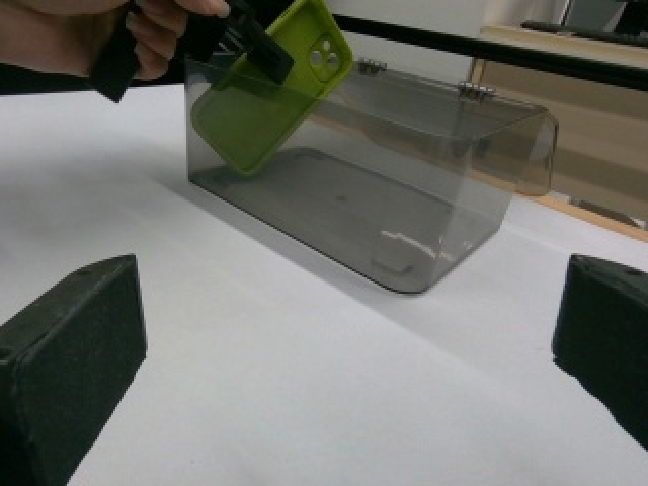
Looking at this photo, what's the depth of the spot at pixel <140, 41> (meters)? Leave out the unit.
0.288
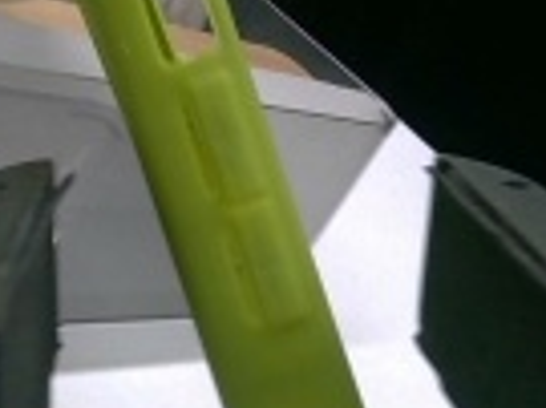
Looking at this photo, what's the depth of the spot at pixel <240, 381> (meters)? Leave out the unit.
0.087
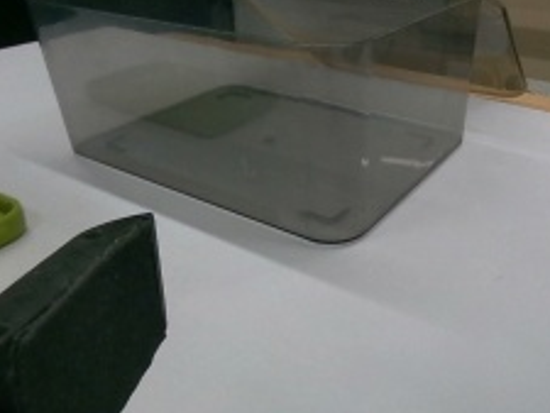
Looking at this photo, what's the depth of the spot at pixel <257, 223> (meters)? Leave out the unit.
0.281
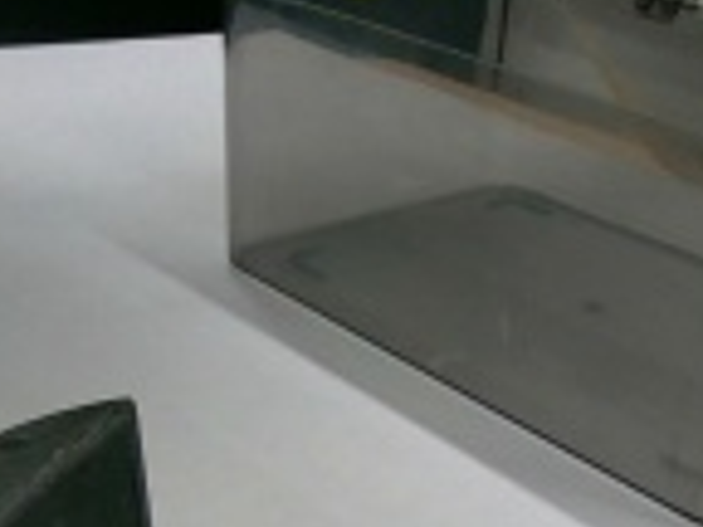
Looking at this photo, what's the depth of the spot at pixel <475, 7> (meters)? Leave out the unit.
0.439
